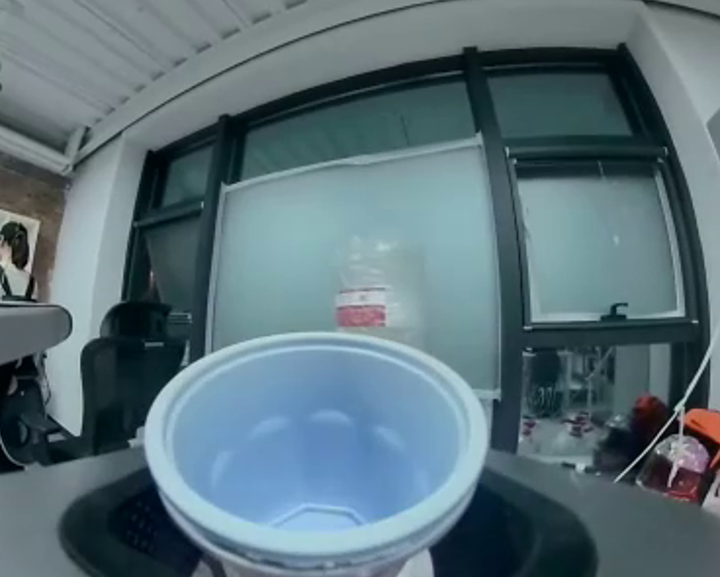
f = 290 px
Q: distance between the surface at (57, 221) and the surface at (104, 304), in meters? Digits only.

1.43

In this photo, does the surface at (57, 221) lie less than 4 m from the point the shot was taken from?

yes

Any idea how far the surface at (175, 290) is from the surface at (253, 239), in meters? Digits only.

0.78

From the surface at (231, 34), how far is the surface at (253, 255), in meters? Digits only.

1.48

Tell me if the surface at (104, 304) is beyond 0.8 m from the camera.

yes

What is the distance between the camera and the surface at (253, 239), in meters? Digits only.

1.69

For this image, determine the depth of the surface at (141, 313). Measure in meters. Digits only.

0.92

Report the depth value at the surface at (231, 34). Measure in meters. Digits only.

1.45

